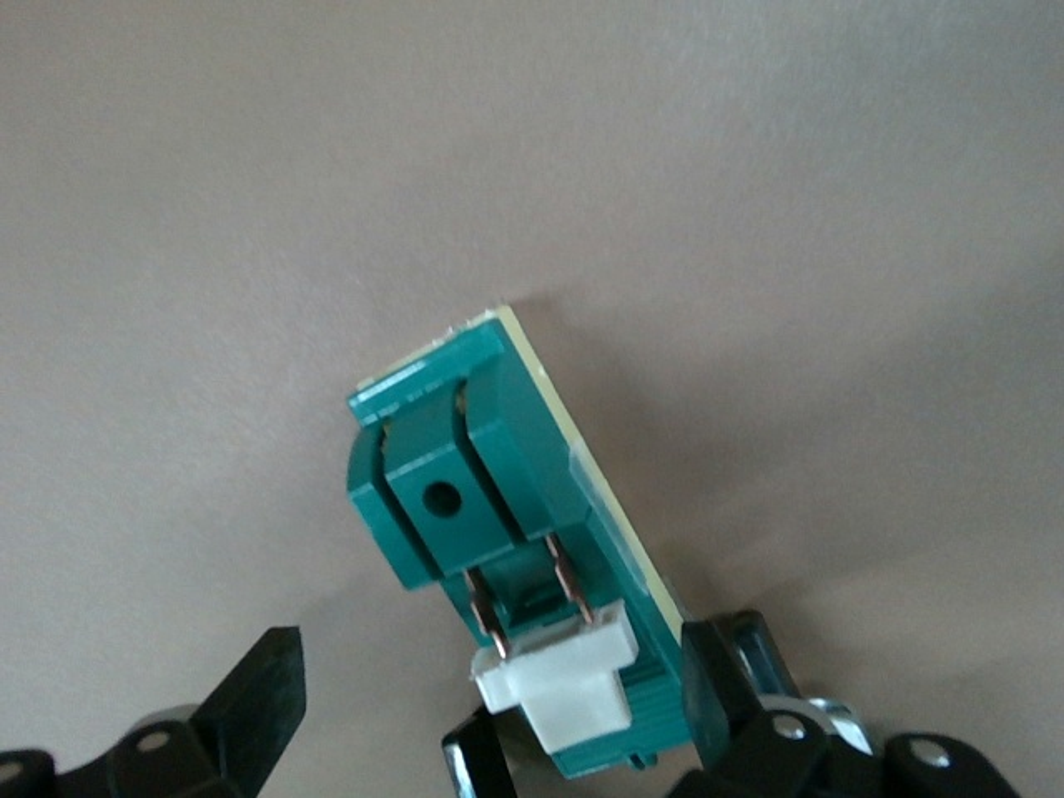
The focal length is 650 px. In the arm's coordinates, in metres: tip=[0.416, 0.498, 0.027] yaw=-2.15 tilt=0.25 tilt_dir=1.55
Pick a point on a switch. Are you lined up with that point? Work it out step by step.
Switch: pixel (501, 517)
Where the gripper would land: (493, 635)
Error right in the picture ≈ 0.007 m
Error up in the picture ≈ 0.040 m
Picture right, in the arm's axes = (cos(yaw), sin(yaw)) = (cos(-2.15), sin(-2.15)) = (-0.547, -0.837)
Picture up, in the arm's axes = (-sin(yaw), cos(yaw)) = (0.837, -0.547)
Move = error right × picture right + error up × picture up = 0.007 × (-0.547, -0.837) + 0.040 × (0.837, -0.547) = (0.030, -0.028) m
New position = tip + move = (0.416, 0.498) + (0.030, -0.028) = (0.446, 0.470) m
Length of the move = √(0.030² + (-0.028)²) = 0.041 m
Lined up (within 0.02 m)? 0.041 ≥ 0.02, so no
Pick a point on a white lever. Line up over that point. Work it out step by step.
White lever: pixel (561, 682)
Where the gripper would land: (493, 635)
Error right in the picture ≈ 0.020 m
Error up in the picture ≈ -0.003 m
Picture right, in the arm's axes = (cos(yaw), sin(yaw)) = (cos(-2.15), sin(-2.15)) = (-0.547, -0.837)
Picture up, in the arm's axes = (-sin(yaw), cos(yaw)) = (0.837, -0.547)
Move = error right × picture right + error up × picture up = 0.020 × (-0.547, -0.837) + (-0.003) × (0.837, -0.547) = (-0.013, -0.015) m
New position = tip + move = (0.416, 0.498) + (-0.013, -0.015) = (0.403, 0.483) m
Length of the move = √((-0.013)² + (-0.015)²) = 0.01985 m
Lined up already (within 0.02 m)? 0.01985 < 0.02, so yes
